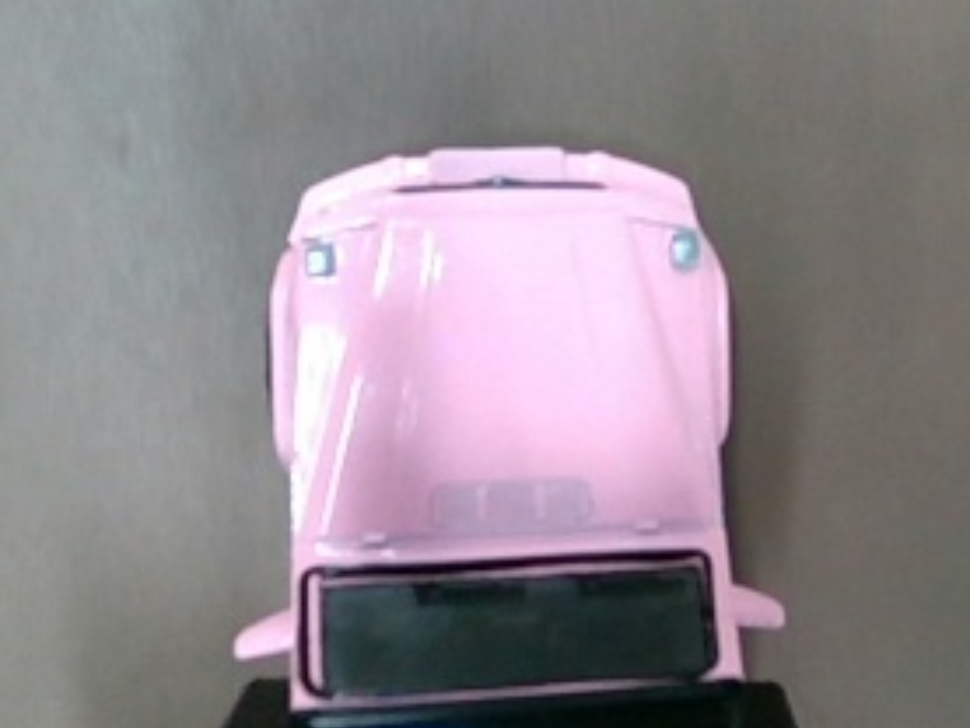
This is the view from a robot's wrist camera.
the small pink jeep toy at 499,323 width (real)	1.9 inches.
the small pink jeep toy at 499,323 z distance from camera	5.5 inches.
